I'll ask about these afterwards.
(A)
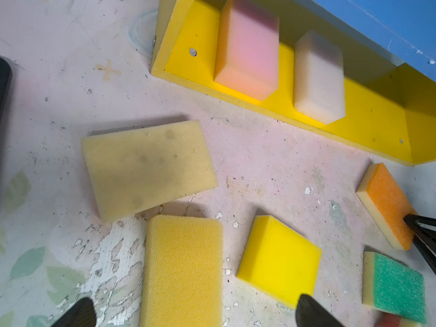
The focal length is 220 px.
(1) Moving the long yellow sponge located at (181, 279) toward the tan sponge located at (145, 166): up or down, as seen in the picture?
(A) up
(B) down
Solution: (A)
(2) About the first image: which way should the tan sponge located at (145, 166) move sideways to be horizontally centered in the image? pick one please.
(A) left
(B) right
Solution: (B)
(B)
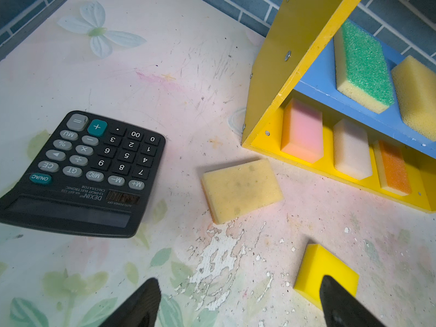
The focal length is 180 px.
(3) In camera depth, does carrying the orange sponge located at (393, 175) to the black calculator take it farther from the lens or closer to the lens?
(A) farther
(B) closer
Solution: (B)
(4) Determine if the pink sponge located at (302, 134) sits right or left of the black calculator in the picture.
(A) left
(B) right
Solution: (B)
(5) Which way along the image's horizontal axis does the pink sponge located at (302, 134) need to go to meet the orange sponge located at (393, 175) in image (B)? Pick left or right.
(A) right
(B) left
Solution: (A)
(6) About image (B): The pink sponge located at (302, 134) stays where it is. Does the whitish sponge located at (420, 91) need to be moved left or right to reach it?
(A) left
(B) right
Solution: (A)
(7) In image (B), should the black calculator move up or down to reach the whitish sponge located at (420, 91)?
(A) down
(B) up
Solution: (B)
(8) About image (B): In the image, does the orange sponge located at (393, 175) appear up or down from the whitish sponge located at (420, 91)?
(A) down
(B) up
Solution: (A)
